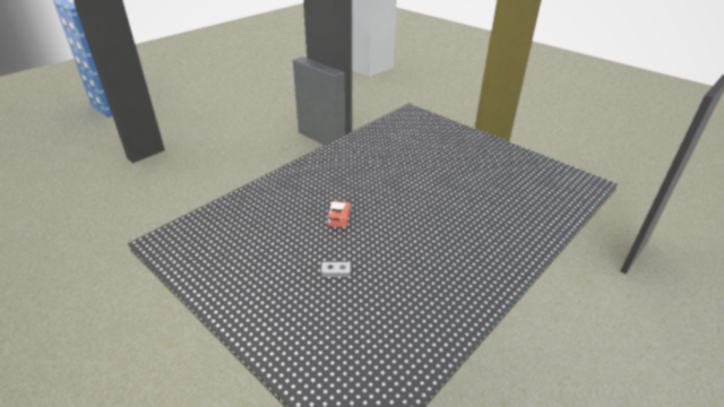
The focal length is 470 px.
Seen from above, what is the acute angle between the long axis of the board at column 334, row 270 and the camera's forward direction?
Approximately 89°.
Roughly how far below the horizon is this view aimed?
Approximately 37°.
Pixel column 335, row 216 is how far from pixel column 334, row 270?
Approximately 190 millimetres.
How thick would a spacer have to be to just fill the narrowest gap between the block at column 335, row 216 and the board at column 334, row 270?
Approximately 151 millimetres.
